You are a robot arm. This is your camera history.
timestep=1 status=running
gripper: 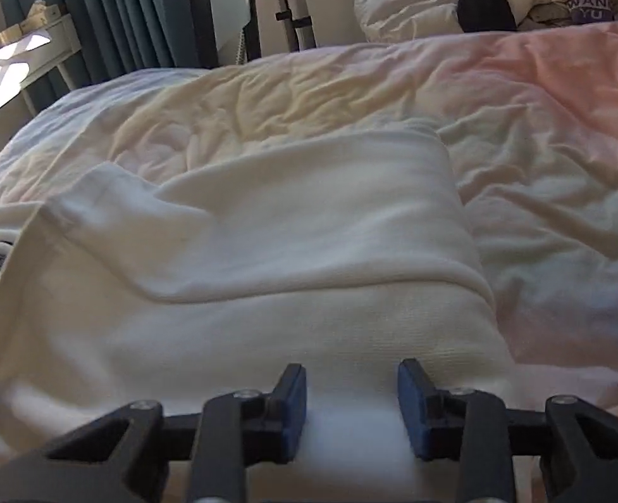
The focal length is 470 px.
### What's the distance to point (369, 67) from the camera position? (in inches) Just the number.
17.6

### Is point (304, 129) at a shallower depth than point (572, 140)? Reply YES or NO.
NO

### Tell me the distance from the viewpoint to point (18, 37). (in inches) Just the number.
52.4

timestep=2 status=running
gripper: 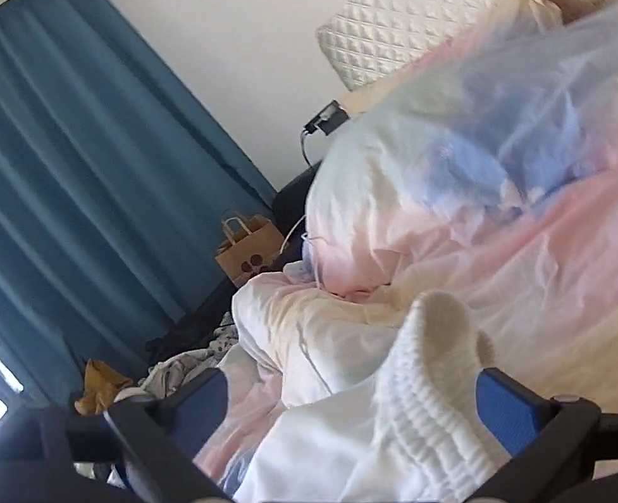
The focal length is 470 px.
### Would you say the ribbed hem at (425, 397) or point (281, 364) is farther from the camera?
point (281, 364)

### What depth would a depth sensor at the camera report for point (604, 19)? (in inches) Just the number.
20.2

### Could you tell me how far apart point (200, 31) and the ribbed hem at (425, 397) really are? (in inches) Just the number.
72.0

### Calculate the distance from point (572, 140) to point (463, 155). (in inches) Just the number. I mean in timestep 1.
3.7

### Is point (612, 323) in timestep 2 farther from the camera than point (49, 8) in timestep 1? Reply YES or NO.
NO

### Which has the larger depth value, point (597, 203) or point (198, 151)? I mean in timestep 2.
point (198, 151)

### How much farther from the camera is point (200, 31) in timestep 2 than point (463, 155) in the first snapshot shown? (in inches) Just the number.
54.2

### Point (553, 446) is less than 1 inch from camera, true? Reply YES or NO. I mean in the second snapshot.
NO

